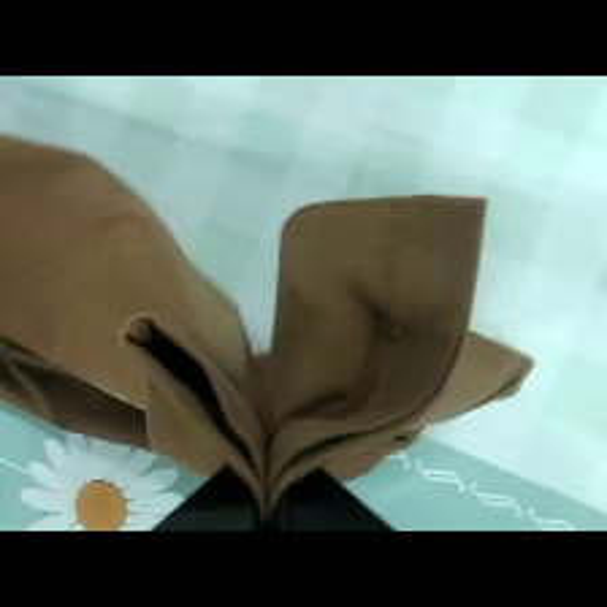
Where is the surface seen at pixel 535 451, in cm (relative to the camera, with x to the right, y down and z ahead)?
(16.0, 6.7, 36.8)

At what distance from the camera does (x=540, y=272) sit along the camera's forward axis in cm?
36.9

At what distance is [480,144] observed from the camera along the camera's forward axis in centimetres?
38.1

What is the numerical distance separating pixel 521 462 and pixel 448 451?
0.04 m

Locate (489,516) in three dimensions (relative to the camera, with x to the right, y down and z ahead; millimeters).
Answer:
(135, 107, 374)

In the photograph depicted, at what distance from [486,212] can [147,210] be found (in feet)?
0.70

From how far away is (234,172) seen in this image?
41.0 cm

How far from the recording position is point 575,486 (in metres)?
0.36

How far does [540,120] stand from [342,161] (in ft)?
0.39

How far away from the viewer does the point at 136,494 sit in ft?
1.34

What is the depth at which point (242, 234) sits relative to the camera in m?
0.41

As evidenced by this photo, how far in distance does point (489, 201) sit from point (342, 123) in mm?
104

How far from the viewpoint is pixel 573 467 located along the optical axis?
36.4 cm

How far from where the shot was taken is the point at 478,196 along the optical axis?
0.38 m

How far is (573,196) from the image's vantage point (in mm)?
370

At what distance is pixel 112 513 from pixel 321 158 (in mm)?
270

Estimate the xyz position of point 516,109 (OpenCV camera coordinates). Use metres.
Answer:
(0.153, -0.138, 0.378)

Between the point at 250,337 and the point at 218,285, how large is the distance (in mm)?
41
